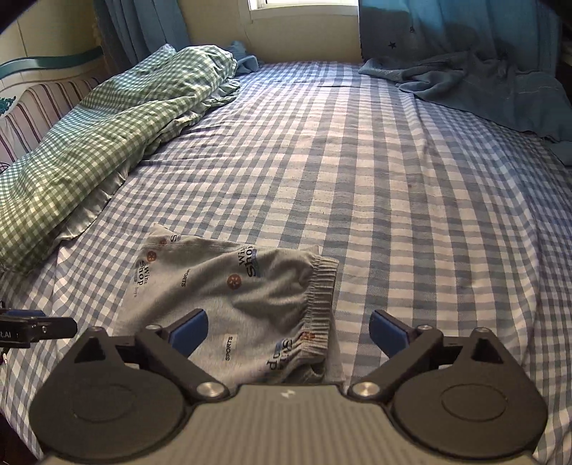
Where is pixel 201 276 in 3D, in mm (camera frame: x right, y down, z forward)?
(-103, 33, 301)

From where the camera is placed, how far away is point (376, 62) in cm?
83.9

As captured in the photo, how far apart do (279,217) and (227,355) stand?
222mm

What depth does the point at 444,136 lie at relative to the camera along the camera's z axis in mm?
522

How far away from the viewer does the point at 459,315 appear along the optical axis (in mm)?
274

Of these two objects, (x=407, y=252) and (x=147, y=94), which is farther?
(x=147, y=94)

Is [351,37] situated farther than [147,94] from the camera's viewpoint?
Yes

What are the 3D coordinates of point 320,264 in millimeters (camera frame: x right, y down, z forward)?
(33, 16, 276)

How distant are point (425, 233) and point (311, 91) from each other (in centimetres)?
61.3

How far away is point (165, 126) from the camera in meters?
0.576

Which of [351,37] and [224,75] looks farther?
[351,37]

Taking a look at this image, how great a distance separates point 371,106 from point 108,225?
2.325 ft

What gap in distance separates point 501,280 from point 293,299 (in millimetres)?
304

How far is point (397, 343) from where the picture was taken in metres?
0.102

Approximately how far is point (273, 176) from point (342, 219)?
15.8cm

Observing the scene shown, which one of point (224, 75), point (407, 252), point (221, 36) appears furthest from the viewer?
point (221, 36)

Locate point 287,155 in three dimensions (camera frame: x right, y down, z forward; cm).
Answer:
(-0.3, -18.7, 50.7)

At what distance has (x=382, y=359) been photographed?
0.848ft

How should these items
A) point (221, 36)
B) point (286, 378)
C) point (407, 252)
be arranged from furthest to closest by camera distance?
point (221, 36) → point (407, 252) → point (286, 378)

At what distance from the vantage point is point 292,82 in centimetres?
80.4

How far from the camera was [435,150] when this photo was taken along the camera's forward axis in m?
0.487

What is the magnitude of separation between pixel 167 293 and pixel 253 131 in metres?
0.451

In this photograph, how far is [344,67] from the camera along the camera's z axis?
887 mm
